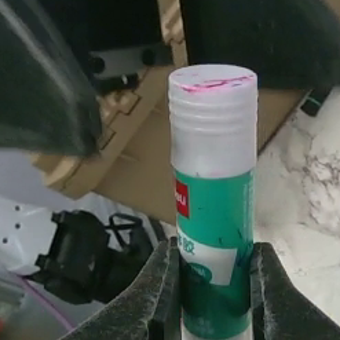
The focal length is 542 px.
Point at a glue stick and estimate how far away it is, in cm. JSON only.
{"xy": [211, 221], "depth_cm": 12.2}
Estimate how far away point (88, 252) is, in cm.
56.6
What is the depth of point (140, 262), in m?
0.635
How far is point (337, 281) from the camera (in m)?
0.457
